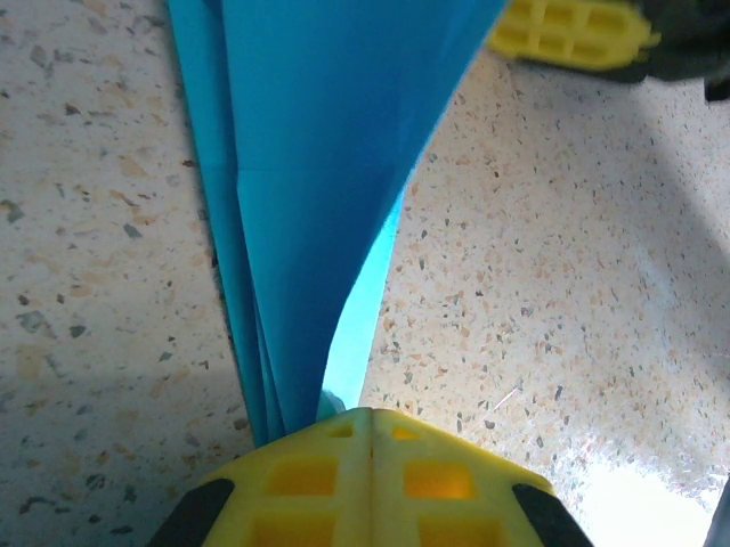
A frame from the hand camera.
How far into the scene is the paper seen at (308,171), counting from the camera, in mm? Around 97 millimeters.
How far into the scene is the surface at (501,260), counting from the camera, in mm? Around 135 millimeters.
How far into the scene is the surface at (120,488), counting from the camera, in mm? Around 72 millimeters.
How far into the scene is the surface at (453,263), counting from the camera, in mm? Around 124 millimeters.
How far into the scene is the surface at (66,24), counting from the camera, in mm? Around 78 millimeters.
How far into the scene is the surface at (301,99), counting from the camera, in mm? Around 99 millimeters.
